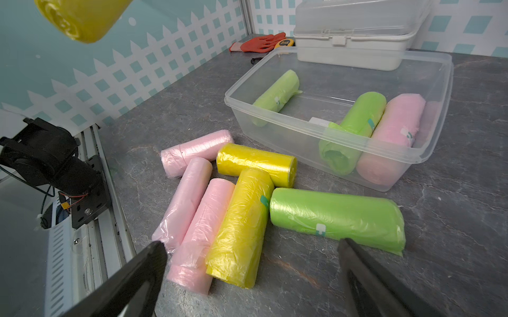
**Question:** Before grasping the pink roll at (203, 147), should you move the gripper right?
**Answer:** nope

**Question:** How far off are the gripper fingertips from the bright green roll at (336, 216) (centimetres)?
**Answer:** 14.9cm

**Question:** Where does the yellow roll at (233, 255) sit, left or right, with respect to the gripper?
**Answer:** left

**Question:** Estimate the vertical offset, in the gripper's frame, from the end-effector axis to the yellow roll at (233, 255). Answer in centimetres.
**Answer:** 9.1cm down

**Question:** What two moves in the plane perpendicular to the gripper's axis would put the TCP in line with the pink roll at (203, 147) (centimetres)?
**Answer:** 9.1cm left, 5.2cm down

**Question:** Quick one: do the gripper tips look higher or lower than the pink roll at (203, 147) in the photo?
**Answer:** lower

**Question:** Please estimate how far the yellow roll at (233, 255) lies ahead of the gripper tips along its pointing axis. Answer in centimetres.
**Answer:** 6.4cm

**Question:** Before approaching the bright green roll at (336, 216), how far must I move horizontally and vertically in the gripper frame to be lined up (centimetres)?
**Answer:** 9.8cm right, 6.4cm down

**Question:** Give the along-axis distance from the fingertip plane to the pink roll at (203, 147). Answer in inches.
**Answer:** 9.6in

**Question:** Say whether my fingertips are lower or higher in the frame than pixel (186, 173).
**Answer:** lower

